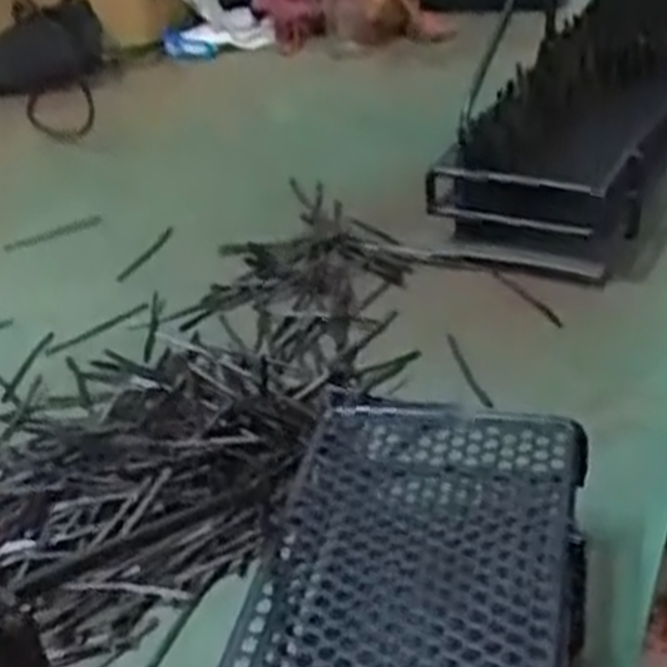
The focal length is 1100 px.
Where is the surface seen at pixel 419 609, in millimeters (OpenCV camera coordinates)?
(38, 121, 482)

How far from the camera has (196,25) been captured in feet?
5.296

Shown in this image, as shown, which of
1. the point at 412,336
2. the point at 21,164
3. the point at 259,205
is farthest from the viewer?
the point at 21,164

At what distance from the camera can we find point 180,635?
0.602 m

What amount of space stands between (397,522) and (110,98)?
3.009 ft

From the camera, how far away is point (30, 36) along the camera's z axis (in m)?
1.372

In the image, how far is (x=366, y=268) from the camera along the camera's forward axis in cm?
95.2

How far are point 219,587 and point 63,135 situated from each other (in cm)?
80.5

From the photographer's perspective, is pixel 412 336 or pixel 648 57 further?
pixel 648 57

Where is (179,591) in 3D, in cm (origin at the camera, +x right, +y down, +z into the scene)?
(-8.9, 14.9, 63.2)

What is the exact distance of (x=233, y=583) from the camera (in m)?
0.632

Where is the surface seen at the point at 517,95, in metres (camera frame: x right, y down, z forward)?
(0.151, -0.194, 0.912)

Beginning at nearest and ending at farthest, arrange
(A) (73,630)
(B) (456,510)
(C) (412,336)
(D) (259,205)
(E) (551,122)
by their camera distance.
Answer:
(B) (456,510) → (A) (73,630) → (C) (412,336) → (E) (551,122) → (D) (259,205)

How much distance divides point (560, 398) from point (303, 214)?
394 mm

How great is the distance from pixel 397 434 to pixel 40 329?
0.451 m

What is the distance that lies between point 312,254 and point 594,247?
9.50 inches

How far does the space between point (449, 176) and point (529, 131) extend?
0.082 meters

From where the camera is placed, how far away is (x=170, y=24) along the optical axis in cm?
159.5

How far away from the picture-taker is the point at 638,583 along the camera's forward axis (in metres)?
0.607

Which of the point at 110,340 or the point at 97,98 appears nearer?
the point at 110,340

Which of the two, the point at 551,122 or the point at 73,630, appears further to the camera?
the point at 551,122

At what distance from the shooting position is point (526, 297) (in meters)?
0.889

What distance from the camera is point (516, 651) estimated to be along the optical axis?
0.457 meters
